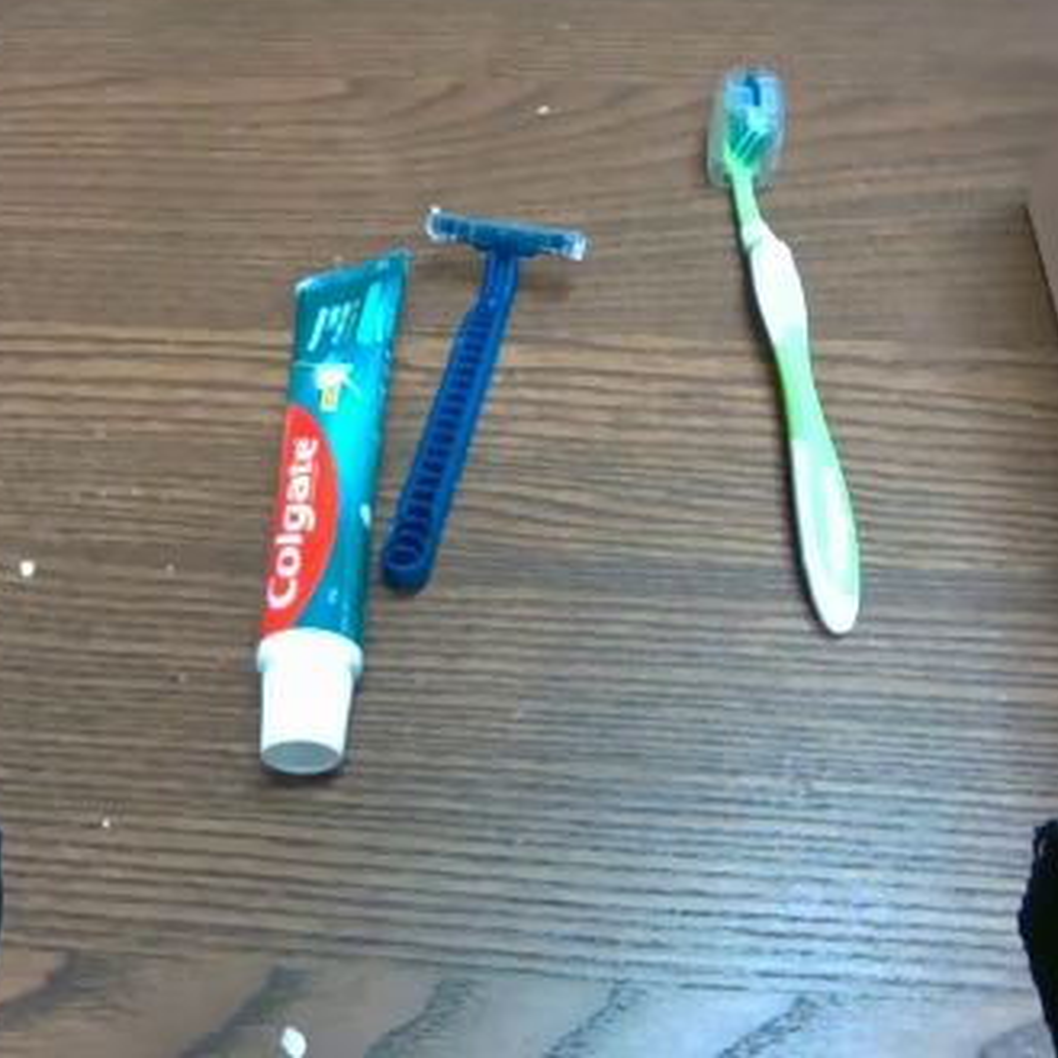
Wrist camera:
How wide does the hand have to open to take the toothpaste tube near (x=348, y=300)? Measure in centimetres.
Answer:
2.0 centimetres
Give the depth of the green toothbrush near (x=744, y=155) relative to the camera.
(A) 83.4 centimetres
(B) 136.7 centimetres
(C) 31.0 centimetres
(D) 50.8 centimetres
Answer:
C
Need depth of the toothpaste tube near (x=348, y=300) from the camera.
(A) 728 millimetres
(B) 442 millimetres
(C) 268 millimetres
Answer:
C
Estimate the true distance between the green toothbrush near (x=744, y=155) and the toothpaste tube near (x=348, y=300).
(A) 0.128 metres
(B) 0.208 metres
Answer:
A
